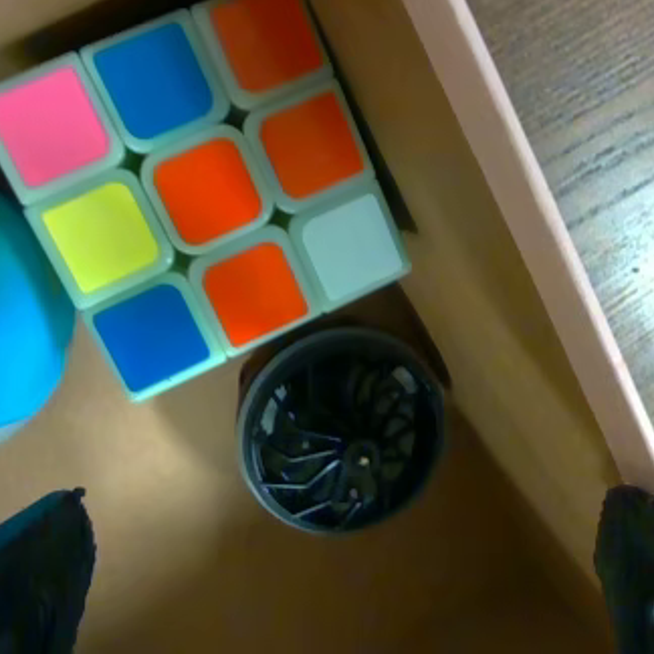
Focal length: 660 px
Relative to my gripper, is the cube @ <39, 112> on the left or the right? I'd say left.
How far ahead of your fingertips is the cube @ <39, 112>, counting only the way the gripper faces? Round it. About 0.04 meters, forward only.
